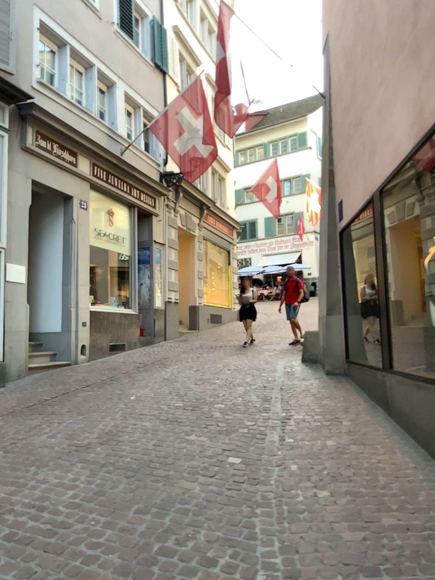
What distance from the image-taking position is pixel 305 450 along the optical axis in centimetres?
376

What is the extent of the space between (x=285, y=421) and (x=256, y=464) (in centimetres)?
109

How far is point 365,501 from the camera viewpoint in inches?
115

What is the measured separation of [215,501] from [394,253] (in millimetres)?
2975

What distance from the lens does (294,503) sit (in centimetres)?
290

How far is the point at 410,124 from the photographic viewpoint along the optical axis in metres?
3.93

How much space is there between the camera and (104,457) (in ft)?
11.7

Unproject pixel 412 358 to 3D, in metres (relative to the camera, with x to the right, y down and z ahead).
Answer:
(1.78, 0.68, 4.37)

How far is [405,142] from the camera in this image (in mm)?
3977

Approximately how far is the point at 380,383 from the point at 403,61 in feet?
9.73

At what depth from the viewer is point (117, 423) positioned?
175 inches

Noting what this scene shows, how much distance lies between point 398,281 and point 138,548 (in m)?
3.44

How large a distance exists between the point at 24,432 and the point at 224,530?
2286 mm

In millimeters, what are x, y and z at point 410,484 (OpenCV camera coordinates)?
(1252, 1301, 3102)

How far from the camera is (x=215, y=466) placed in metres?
3.46

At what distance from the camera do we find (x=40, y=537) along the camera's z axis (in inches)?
96.9

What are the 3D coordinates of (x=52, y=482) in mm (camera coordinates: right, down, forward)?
(-1068, 1292, 3115)
